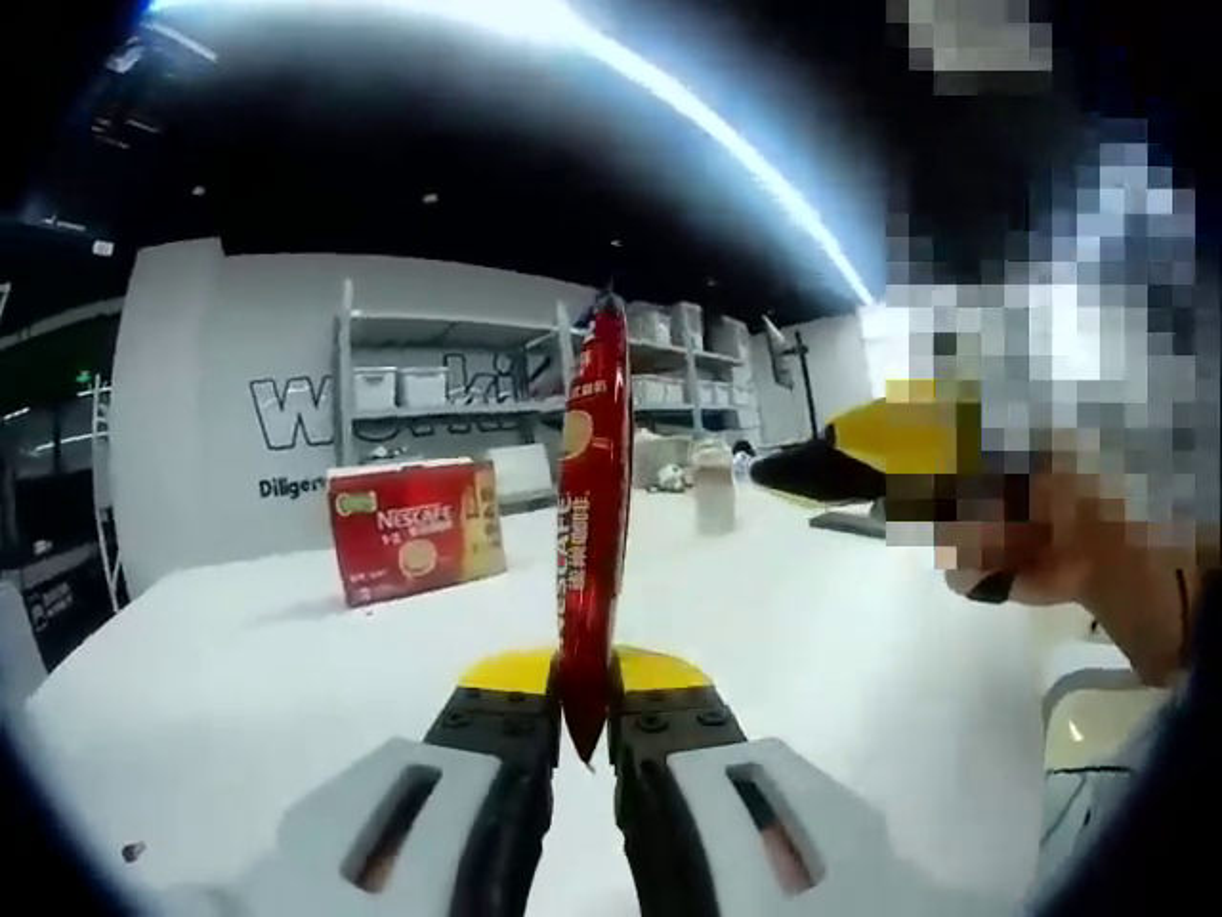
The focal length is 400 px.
The red Nescafe box near column 411, row 528 and the red coffee stick pouch near column 592, row 516 sit about 46.7cm from each other.
Looking through the camera, the white table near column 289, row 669 is about 25.7cm away.
In this photo, of the red coffee stick pouch and the pale cup-like container, the one closer to the camera is the red coffee stick pouch.
Width-wise, the red coffee stick pouch comes in at 1.8cm.
Between the pale cup-like container near column 716, row 490 and the white table, the distance is 68.5cm.
